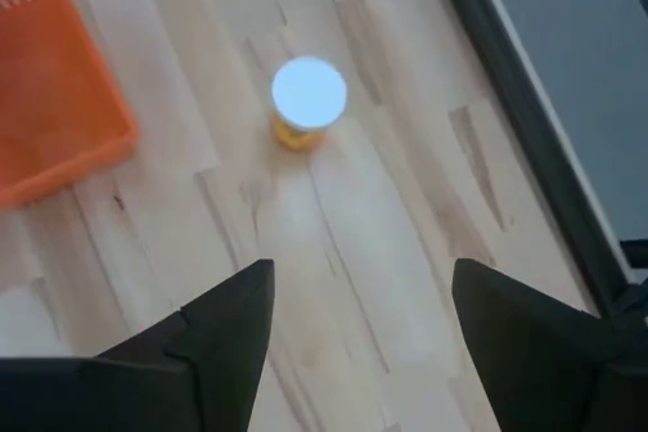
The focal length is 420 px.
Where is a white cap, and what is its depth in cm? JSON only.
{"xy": [307, 82], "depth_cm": 24.7}
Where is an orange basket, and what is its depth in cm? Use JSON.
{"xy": [22, 122], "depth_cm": 27.7}
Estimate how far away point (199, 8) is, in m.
0.31
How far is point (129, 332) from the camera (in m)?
0.27
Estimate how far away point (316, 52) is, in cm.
32.2
